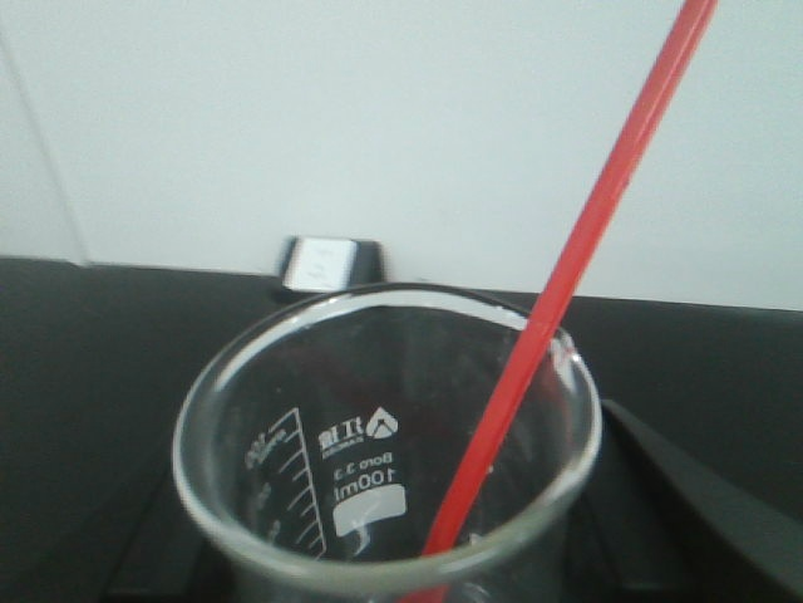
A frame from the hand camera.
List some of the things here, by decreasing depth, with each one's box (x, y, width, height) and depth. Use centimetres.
red stick: [423, 0, 293, 555]; 21.0 cm
clear glass beaker: [173, 285, 428, 318]; 12.5 cm

